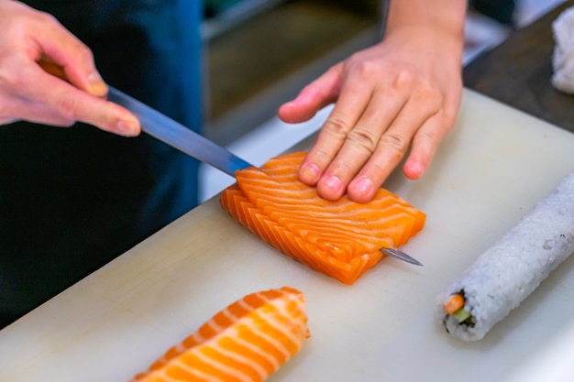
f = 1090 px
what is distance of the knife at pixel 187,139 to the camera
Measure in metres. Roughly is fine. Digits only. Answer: 0.72
